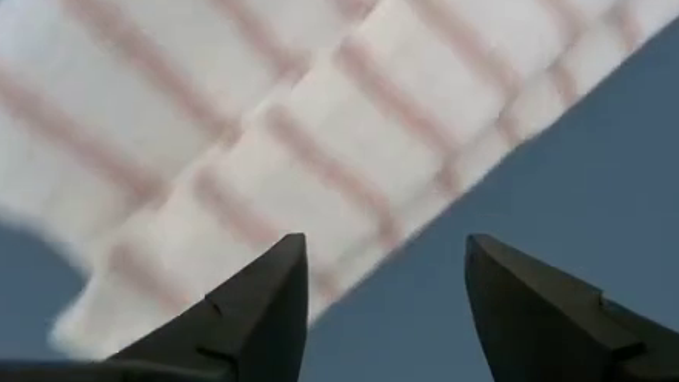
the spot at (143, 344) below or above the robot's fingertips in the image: below
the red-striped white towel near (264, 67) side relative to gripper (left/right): left
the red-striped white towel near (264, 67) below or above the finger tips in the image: above
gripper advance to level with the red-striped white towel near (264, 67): 2.8 in
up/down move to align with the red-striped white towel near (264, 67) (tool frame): up: 1.3 in
